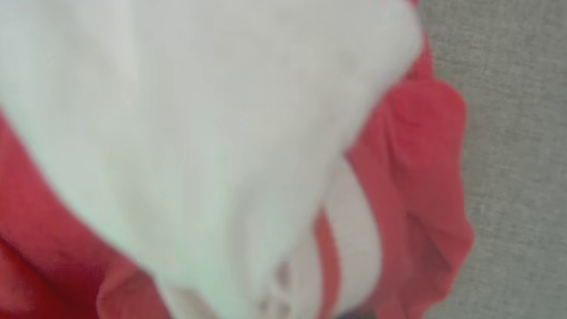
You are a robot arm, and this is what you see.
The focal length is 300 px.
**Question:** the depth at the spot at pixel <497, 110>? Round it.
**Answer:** 10 cm

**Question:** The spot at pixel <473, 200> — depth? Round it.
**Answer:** 11 cm

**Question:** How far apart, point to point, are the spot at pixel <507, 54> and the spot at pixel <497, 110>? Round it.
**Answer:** 2 cm

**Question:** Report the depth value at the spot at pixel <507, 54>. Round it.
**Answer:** 10 cm

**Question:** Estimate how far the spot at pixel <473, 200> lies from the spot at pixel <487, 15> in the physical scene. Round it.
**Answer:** 7 cm

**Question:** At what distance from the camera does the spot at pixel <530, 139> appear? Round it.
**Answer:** 10 cm

